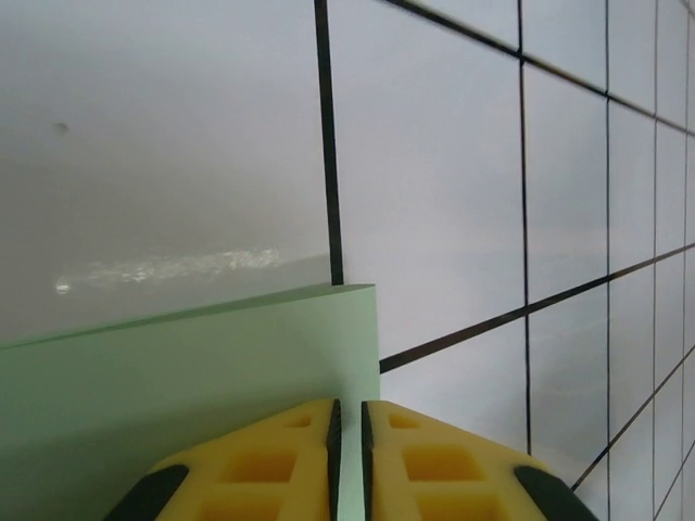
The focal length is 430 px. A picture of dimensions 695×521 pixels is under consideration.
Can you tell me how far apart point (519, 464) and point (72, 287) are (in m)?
0.07

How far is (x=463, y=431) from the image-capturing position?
0.07m

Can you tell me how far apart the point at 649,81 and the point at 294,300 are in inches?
12.52

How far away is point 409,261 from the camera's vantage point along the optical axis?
125mm

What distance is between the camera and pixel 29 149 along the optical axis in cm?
6.4

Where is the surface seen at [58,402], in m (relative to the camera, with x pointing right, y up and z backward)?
(-0.044, -0.021, -0.065)

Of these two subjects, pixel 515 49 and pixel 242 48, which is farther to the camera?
pixel 515 49

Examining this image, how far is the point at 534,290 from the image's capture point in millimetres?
178

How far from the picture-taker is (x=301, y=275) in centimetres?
9.9

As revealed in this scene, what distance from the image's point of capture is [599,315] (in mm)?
233

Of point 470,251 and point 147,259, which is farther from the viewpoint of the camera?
point 470,251

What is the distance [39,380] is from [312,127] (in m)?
0.07

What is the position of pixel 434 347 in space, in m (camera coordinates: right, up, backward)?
(0.028, -0.026, -0.134)

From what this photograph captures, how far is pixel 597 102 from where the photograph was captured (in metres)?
0.22

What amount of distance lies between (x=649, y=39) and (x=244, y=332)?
33.7 cm

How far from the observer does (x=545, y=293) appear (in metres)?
0.19

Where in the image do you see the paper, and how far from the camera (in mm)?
(164, 370), 74 mm

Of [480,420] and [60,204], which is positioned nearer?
[60,204]
